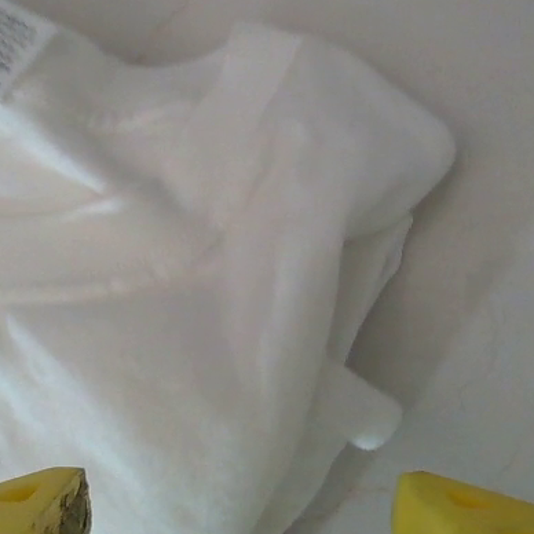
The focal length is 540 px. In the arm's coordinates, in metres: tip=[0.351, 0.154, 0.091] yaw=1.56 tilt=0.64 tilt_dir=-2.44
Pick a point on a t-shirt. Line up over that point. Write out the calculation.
T-shirt: at (76, 256)
Spot straight below the gripper: (324, 434)
Gap right in the image ≈ -0.070 m
Gap up in the image ≈ 0.046 m
Image right, in the arm's axes = (cos(yaw), sin(yaw)) = (cos(1.56), sin(1.56)) = (0.011, 1.000)
Image up, in the arm's axes = (-sin(yaw), cos(yaw)) = (-1.000, 0.011)
Move = gap right · image right + gap up · image up = -0.070 · (0.011, 1.000) + 0.046 · (-1.000, 0.011) = (-0.047, -0.069) m
Goal = tip + move = (0.351, 0.154) + (-0.047, -0.069) = (0.304, 0.085) m
Length of the move = √((-0.047)² + (-0.069)²) = 0.083 m
Lined up before the move (within 0.02 m)? 0.083 ≥ 0.02, so no
